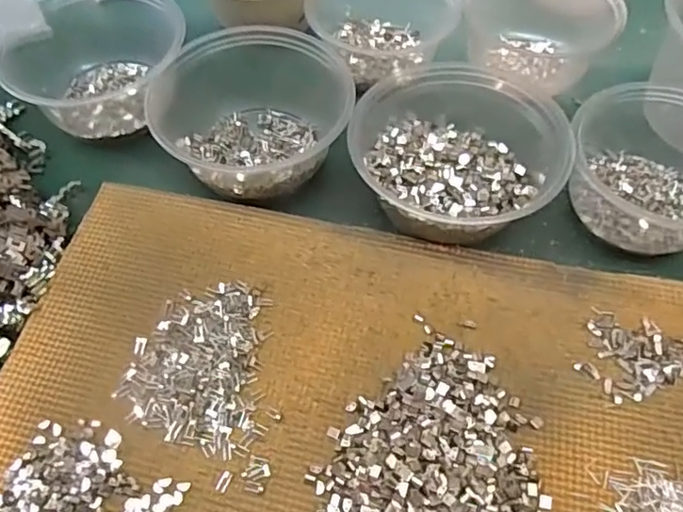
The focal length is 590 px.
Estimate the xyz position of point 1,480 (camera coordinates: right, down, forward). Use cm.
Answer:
(-17.8, 11.8, 29.4)

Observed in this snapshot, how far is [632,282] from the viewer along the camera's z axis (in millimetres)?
376

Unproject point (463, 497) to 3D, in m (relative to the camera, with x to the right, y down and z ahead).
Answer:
(0.058, 0.118, 0.285)

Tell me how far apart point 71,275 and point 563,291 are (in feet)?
1.025

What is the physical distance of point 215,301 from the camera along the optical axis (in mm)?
354

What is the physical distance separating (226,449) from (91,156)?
27.7 cm

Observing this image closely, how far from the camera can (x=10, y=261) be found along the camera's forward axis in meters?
0.349

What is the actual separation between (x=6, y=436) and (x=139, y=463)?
0.253 ft

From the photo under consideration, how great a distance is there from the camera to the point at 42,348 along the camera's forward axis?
0.340m

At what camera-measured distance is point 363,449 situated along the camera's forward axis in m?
0.302

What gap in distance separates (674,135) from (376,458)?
33.3 cm

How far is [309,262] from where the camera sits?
382 millimetres

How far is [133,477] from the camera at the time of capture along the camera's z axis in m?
0.299

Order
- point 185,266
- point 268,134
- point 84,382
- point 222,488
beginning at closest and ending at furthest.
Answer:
1. point 222,488
2. point 84,382
3. point 185,266
4. point 268,134

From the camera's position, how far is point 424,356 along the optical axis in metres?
0.342

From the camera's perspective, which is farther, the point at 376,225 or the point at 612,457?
the point at 376,225

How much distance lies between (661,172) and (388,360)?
23.4cm

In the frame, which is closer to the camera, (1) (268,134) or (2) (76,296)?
(2) (76,296)

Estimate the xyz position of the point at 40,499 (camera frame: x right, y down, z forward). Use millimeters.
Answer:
(-154, 125, 287)

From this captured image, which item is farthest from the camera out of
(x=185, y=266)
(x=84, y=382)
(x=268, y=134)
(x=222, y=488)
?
(x=268, y=134)

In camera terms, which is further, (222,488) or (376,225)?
(376,225)

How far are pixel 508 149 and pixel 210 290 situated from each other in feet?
0.740

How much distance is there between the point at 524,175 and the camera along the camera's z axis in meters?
0.401
